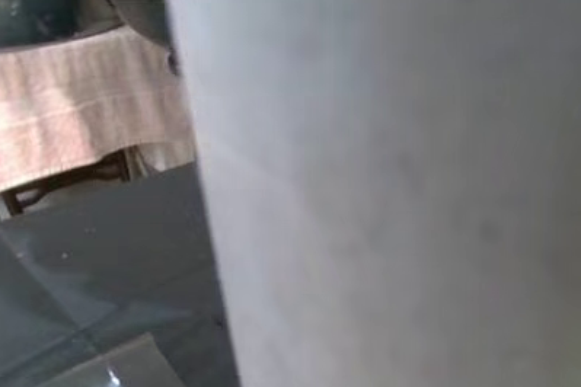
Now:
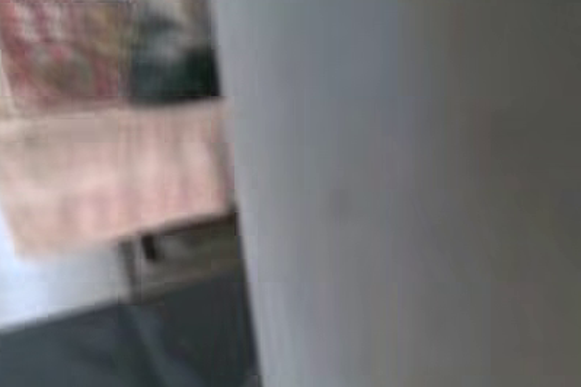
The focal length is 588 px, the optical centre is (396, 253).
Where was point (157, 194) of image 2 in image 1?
[16, 149]
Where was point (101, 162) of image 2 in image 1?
out of view
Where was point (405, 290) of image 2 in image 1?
out of view
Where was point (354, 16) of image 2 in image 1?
out of view
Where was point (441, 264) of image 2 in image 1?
out of view
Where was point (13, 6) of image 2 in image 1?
out of view
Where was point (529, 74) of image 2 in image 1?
out of view
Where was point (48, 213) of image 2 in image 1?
out of view
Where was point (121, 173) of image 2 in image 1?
out of view
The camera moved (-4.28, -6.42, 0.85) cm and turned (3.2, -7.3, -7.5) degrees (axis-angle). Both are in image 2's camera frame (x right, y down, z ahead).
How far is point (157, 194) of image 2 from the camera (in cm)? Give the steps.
In image 1: (16, 149)
Lens distortion: small
Corrected for the turn = (16, 149) rotated by (-3.2, 7.3, 7.5) degrees = (131, 148)
Disparity in y = 148 - 194 = -46 px
Pixels from centre = 148 - 253 = -105 px
Depth = (focal length * move down - pixels from centre * move ahead) / disparity = (588 * (-6.42) - (-105) * 0.85) / (-46) = (-3774.96 - (-89.25)) / (-46) = -3685.71 / (-46) = 80.1 cm
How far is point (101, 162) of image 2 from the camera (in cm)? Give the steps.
In image 1: out of view, so can't triangulate
Estimated depth ~ 74.6 cm
